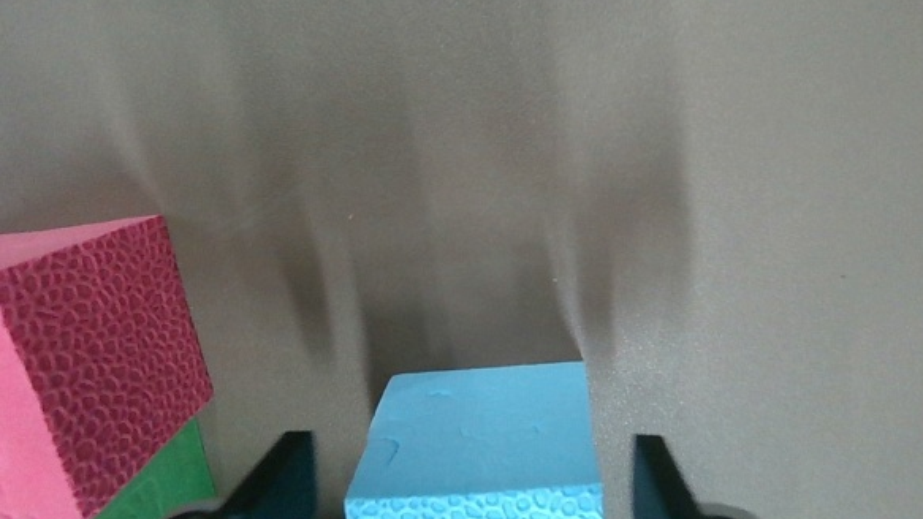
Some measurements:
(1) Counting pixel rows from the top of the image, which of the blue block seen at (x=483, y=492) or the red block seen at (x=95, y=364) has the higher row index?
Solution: the blue block
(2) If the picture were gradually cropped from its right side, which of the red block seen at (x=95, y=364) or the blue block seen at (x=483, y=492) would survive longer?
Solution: the red block
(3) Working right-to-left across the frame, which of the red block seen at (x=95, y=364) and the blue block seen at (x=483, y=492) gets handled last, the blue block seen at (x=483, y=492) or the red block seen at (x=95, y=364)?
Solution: the red block
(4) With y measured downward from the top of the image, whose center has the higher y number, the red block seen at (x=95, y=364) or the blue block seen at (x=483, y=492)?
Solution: the blue block
